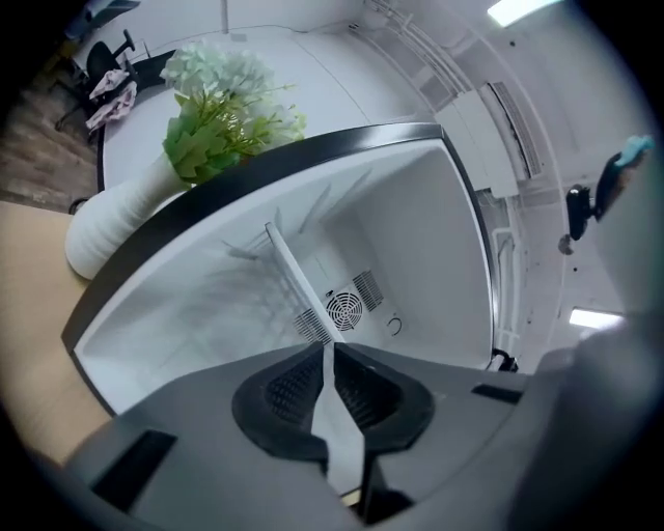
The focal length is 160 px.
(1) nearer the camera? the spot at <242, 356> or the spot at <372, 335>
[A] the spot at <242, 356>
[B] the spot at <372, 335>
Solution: [A] the spot at <242, 356>
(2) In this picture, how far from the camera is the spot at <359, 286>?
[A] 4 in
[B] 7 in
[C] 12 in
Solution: [C] 12 in
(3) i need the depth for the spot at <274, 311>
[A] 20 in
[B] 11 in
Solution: [B] 11 in
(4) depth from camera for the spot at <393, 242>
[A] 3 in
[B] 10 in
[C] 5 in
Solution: [B] 10 in
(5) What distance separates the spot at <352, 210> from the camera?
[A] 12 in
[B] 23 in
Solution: [A] 12 in
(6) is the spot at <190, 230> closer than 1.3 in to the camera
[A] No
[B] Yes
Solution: [A] No
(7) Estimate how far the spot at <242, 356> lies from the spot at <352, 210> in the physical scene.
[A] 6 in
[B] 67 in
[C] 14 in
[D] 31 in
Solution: [C] 14 in
